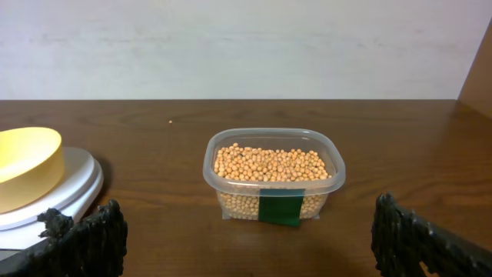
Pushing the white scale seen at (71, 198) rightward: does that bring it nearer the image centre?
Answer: yes
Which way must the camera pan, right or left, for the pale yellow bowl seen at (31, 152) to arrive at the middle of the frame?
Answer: left
